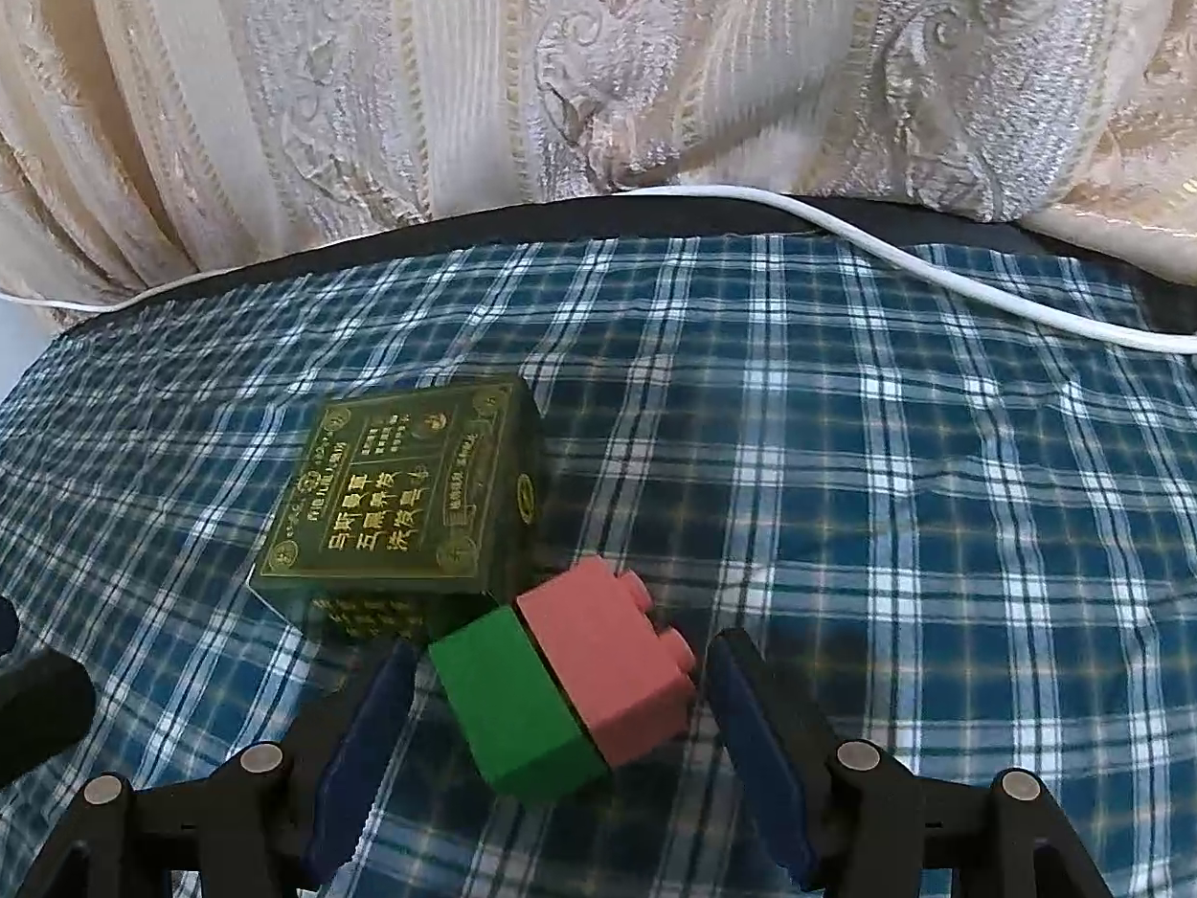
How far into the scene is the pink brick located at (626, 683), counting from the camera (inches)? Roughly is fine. around 4 in
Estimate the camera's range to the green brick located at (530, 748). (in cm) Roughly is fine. around 9 cm
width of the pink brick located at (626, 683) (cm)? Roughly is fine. around 2 cm
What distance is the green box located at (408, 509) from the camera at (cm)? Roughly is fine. around 14 cm
